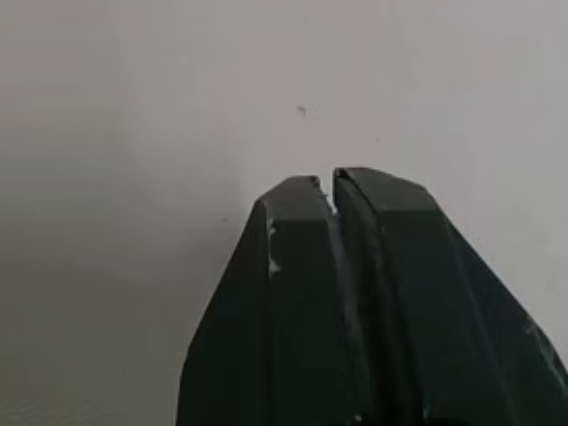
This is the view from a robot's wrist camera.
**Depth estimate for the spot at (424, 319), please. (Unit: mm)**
71

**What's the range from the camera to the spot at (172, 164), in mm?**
146

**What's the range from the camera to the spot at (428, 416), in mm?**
64

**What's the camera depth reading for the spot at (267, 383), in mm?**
67

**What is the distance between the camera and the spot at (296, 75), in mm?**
176

